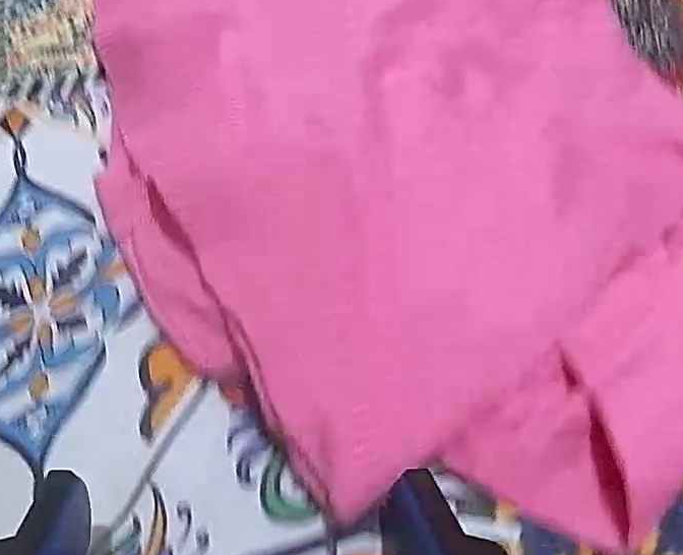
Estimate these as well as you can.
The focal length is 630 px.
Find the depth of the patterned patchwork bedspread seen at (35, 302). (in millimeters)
189 mm.
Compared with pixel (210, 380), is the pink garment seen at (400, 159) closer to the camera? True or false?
false
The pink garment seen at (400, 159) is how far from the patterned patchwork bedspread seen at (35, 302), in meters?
Estimated: 0.129 m.
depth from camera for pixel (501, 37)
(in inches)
10.1 in, roughly.
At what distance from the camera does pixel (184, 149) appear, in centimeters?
Roughly 18.9 cm from the viewpoint.
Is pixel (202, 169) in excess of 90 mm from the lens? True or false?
true
